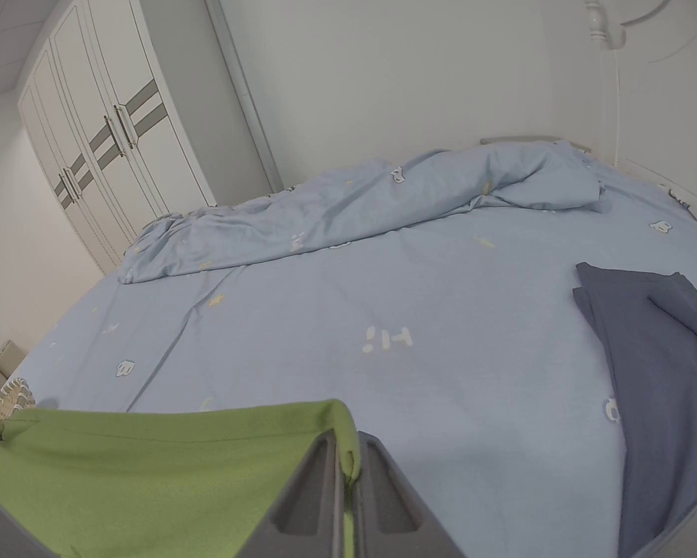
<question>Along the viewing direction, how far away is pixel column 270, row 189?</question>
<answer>Approximately 59.0 in.</answer>
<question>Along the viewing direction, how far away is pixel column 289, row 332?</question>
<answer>Approximately 11.4 in.</answer>
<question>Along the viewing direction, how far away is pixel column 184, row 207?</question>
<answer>Approximately 44.3 in.</answer>
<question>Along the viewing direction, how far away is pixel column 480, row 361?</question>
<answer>Approximately 7.8 in.</answer>
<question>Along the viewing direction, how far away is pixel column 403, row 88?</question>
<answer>Approximately 43.1 in.</answer>
